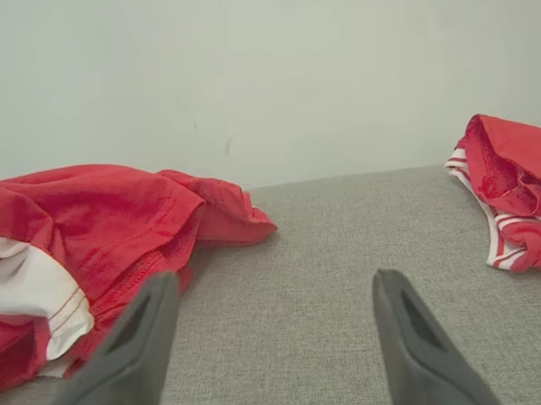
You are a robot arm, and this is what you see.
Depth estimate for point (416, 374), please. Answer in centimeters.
around 7.8 centimeters

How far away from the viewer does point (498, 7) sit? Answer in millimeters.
around 528 millimeters

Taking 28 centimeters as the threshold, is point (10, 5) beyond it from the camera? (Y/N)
Y

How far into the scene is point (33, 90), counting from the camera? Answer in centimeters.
around 61.5 centimeters

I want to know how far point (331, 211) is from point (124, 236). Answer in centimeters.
around 16.0 centimeters

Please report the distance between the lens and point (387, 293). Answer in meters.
around 0.095 meters

